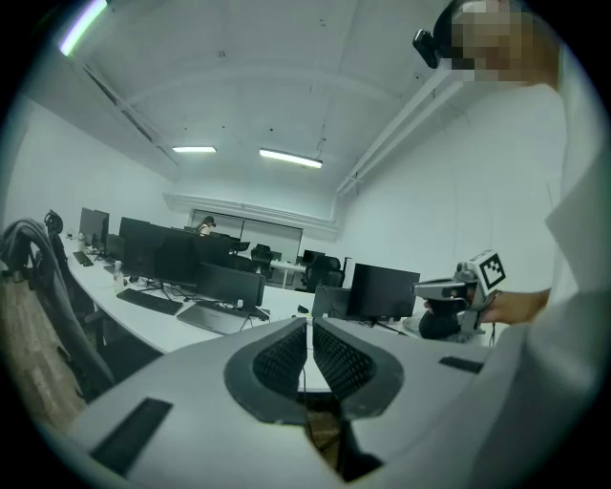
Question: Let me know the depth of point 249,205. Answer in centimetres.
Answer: 347.4

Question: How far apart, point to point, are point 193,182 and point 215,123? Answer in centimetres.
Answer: 219.4

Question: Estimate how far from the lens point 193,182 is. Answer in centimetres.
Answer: 361.6

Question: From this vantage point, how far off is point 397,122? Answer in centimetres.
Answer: 119.7

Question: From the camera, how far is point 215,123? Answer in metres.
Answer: 2.244

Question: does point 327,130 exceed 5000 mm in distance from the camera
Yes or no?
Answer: No

